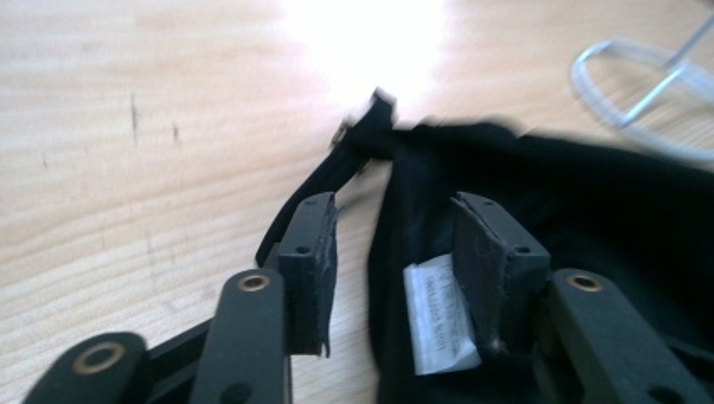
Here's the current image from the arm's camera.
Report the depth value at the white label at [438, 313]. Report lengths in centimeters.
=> 9.4 cm.
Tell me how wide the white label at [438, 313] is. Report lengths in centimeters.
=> 1.5 cm.
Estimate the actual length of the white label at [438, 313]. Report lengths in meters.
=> 0.030 m.
